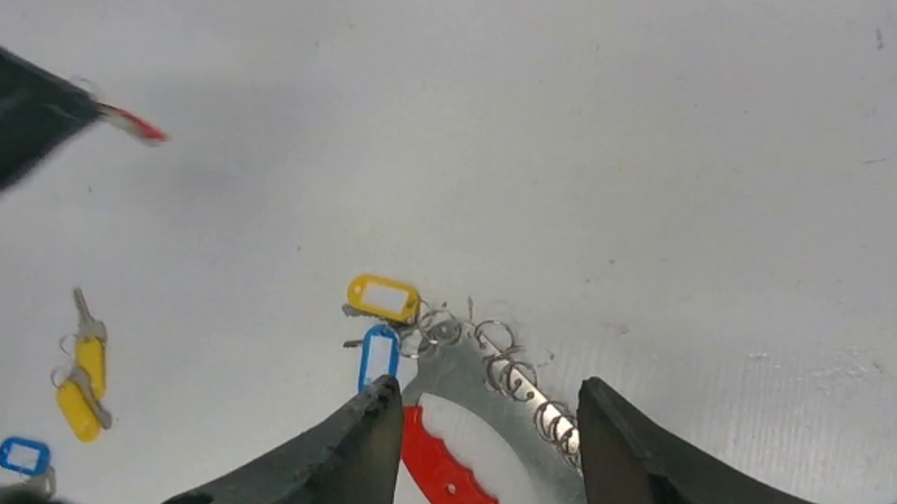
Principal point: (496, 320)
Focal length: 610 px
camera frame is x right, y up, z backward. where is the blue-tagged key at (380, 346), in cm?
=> (-7.0, -1.6, -36.9)
